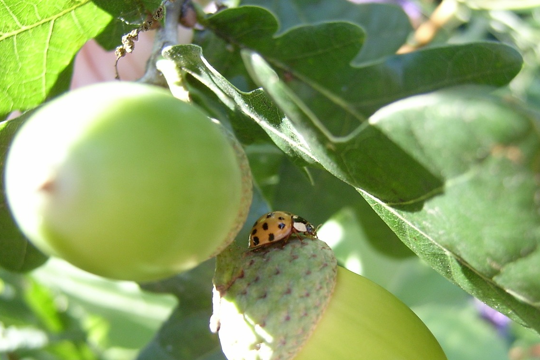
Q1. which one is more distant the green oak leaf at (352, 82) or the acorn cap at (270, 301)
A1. The green oak leaf.

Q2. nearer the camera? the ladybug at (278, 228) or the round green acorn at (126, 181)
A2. The round green acorn, it seems.

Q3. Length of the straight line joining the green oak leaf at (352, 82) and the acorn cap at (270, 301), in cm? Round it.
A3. They're about 4 cm apart.

